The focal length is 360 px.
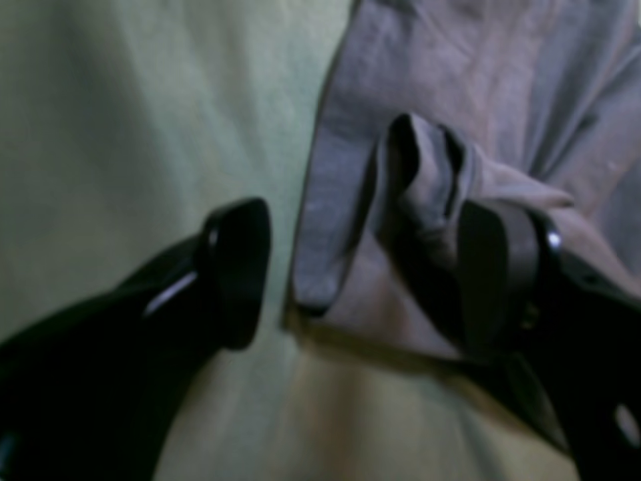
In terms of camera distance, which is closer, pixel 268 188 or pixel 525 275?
pixel 525 275

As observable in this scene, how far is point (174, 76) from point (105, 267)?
0.271ft

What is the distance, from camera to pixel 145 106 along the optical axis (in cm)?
15.8

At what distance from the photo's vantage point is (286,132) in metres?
0.170

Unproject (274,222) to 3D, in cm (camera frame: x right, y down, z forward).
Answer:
(-1.9, -0.8, 16.3)

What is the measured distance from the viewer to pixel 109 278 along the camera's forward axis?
147mm

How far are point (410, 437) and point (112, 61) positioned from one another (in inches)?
8.15

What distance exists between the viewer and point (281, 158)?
0.551 ft

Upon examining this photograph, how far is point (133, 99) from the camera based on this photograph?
0.157m

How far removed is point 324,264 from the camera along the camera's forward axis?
16.6 cm

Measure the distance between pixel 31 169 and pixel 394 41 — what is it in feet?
0.518

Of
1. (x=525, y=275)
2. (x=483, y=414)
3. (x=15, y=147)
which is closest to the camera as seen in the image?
(x=525, y=275)

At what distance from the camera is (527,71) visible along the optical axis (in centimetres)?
18.7

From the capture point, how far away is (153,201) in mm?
154

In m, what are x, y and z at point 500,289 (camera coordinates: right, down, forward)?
(0.041, 0.011, 0.079)

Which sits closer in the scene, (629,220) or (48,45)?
(48,45)

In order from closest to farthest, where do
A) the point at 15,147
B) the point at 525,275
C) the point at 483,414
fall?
the point at 525,275, the point at 15,147, the point at 483,414

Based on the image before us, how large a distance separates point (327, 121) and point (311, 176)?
0.093ft

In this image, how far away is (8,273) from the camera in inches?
5.54

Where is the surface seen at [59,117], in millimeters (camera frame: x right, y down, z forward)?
(-98, -46, 151)

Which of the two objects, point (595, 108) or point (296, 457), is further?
point (595, 108)

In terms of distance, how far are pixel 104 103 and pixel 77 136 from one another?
17 millimetres
